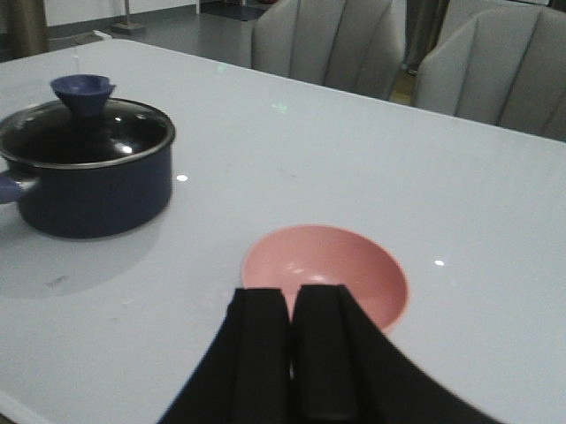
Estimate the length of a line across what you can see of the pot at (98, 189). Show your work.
Physical size: about 17.1 cm
Opposite edges: (87, 74), (87, 238)
Size in pixels = 238 - 74 = 164 px
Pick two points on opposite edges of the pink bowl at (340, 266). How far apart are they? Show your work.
Physical size: about 13.1 cm
Opposite edges: (244, 259), (407, 287)
Size in pixels = sqrt((407 - 244)^2 + (287 - 259)^2) = 165 px
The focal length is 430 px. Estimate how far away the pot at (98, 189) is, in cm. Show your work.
Distance from the camera = focal length * physical size / size in pixels = 430 * 17.1 / 164 = 44.8 cm
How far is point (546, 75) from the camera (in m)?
1.143
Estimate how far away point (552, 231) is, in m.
0.543
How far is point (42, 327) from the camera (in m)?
0.352
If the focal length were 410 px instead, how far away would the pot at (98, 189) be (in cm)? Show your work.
Distance from the camera = focal length * physical size / size in pixels = 410 * 17.1 / 164 = 42.8 cm
